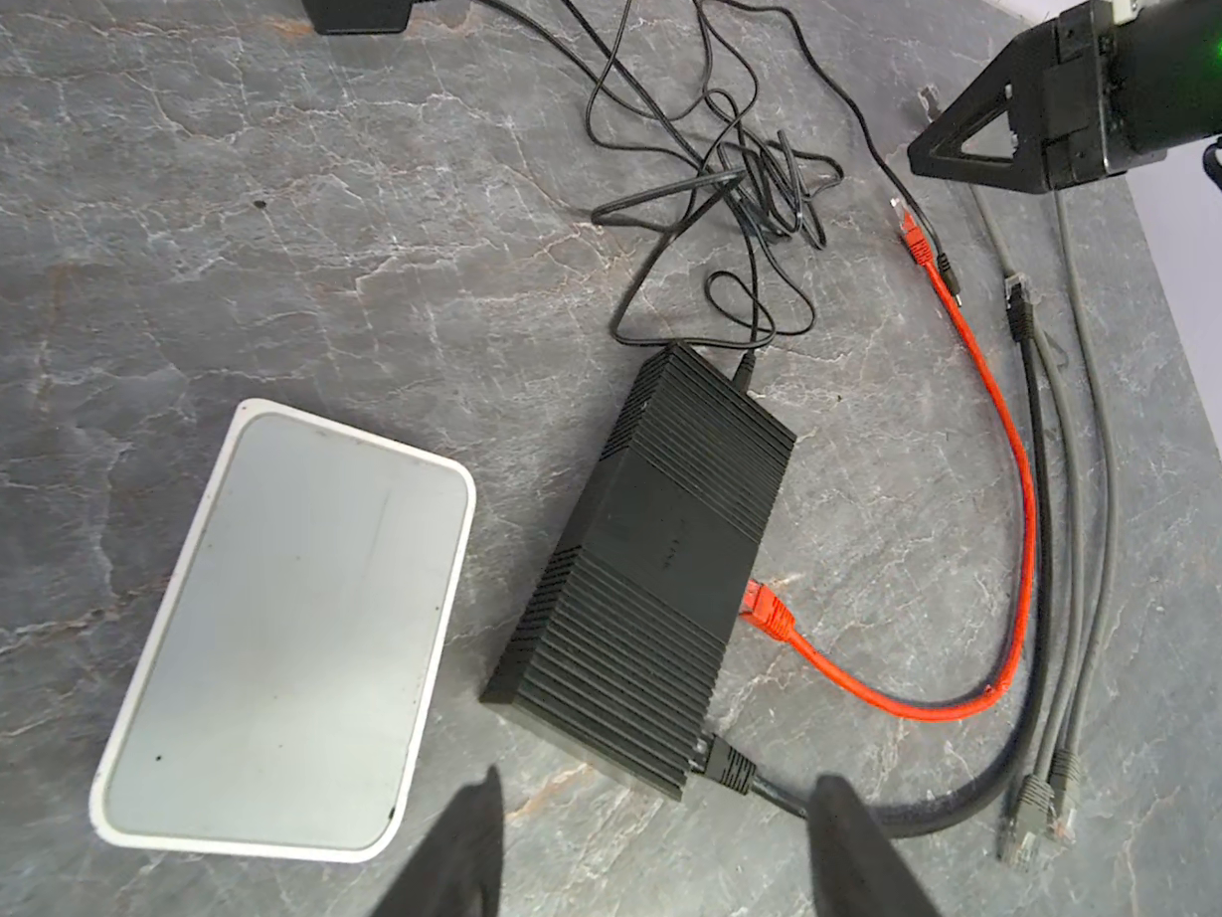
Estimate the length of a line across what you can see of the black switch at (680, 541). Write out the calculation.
Physical span ≈ 14.0 cm
Opposite edges: (579, 751), (751, 396)
Apparent span = √((751 − 579)² + (751 − 396)²) = 394 px
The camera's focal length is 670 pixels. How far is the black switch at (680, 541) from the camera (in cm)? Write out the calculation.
Depth = focal length × physical span ÷ apparent span = 670 × 14.0 ÷ 394 = 23.8 cm
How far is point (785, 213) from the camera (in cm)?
35.8
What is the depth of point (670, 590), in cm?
23.4
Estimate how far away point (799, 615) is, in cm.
29.4
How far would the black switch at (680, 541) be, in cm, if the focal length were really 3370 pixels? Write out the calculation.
Depth = focal length × physical span ÷ apparent span = 3370 × 14.0 ÷ 394 = 119.7 cm
